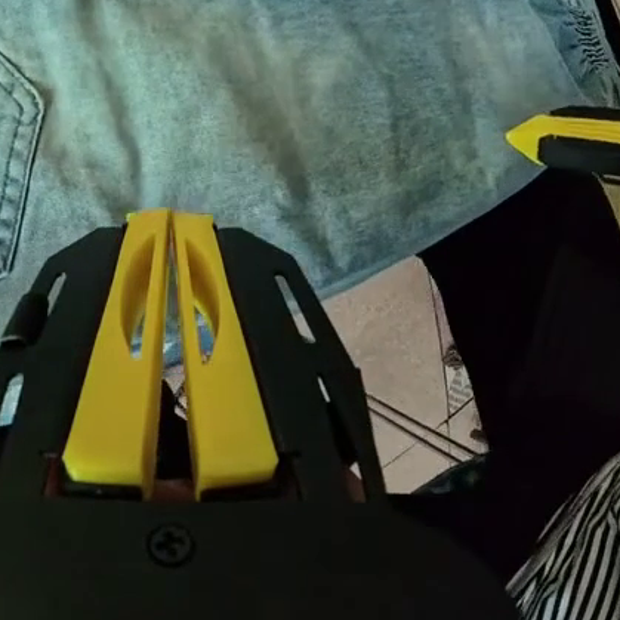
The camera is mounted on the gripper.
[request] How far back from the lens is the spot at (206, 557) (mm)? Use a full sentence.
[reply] The spot at (206, 557) has a depth from the camera of 52 mm.
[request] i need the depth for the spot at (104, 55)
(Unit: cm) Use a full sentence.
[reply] The spot at (104, 55) appears at a camera distance of 21.4 cm.
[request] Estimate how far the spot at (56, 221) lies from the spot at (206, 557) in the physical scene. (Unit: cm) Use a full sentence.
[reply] The actual distance between the spot at (206, 557) and the spot at (56, 221) is close to 23.5 cm.
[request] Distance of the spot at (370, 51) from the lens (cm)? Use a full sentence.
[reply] Along the camera's viewing axis, the spot at (370, 51) is 33.4 cm out.
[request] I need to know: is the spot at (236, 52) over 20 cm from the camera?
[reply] yes
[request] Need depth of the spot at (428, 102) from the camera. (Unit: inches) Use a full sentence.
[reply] The spot at (428, 102) sits 14.6 in from the camera.
